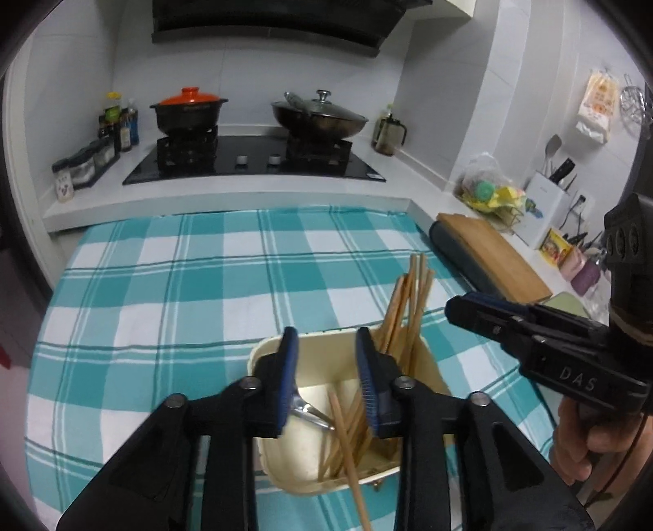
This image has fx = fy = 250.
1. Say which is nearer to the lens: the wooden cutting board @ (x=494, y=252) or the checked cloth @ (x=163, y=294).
Measured from the camera, the closer of the wooden cutting board @ (x=494, y=252) and the checked cloth @ (x=163, y=294) is the checked cloth.
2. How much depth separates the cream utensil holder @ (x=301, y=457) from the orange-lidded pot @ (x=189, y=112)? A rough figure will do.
Relative to the camera, the orange-lidded pot @ (x=189, y=112) is deeper than the cream utensil holder @ (x=301, y=457) by 12 inches.
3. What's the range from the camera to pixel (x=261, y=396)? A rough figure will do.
The depth of pixel (x=261, y=396) is 3 inches.
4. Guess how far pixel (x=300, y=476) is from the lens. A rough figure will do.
The distance from the camera to pixel (x=300, y=476) is 8 inches.
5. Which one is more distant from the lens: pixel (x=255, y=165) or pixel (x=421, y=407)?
Of pixel (x=255, y=165) and pixel (x=421, y=407), the more remote from the camera is pixel (x=255, y=165).
